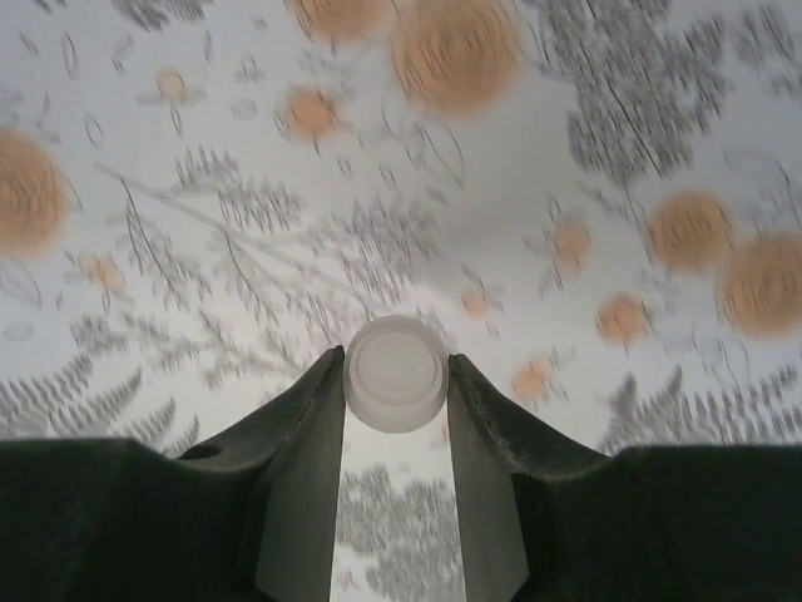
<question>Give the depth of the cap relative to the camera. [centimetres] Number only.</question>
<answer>14.1</answer>
